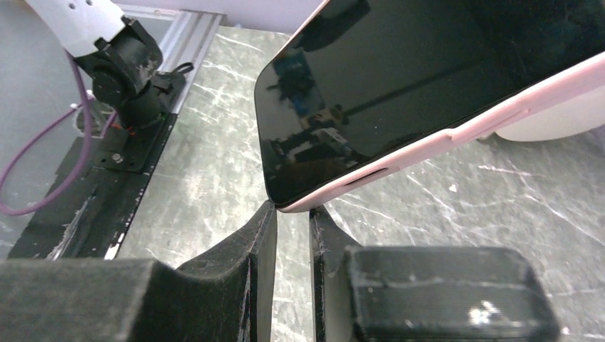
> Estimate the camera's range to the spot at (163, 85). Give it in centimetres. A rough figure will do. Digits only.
50
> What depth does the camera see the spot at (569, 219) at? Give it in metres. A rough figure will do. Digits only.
0.44
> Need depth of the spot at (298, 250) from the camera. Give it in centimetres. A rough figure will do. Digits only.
39
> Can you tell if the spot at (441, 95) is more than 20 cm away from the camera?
no
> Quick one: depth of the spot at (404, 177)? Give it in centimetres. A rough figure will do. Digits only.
46
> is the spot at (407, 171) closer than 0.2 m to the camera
no
